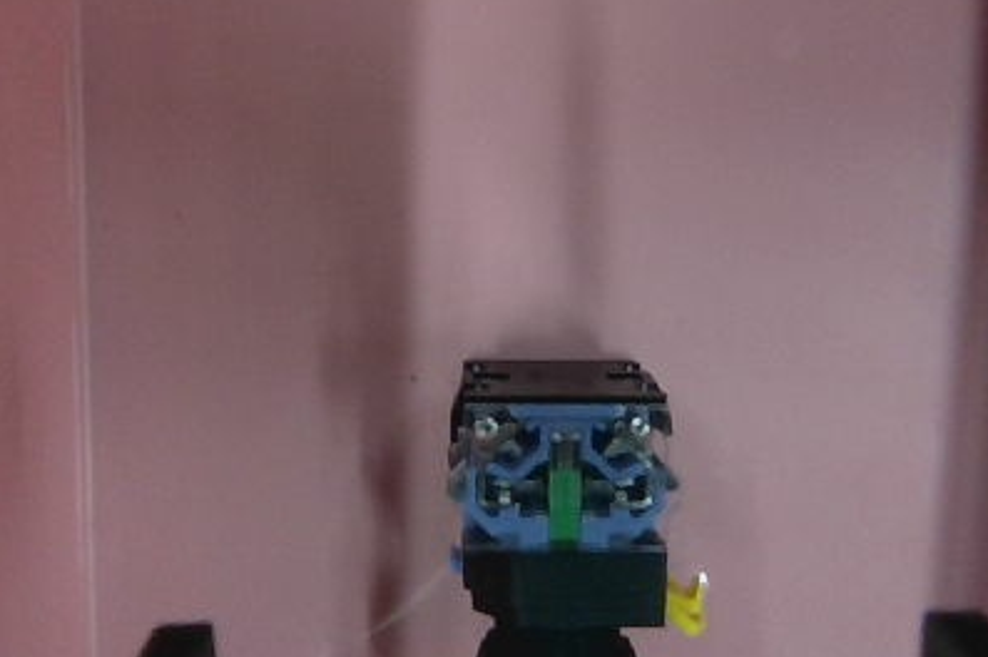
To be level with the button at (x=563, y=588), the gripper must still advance 2 centimetres.
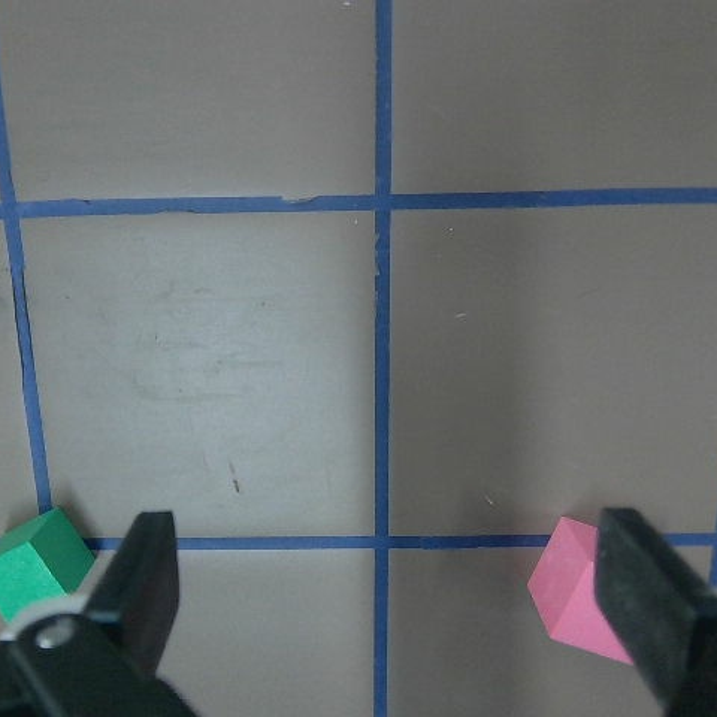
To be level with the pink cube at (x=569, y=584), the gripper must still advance 26 centimetres.
